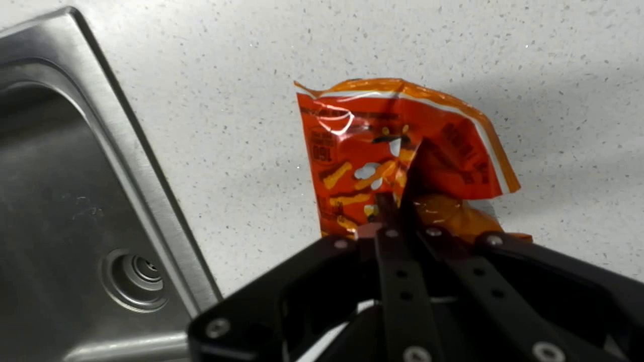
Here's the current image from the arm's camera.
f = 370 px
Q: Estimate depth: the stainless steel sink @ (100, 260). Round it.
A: Depth: 22 inches.
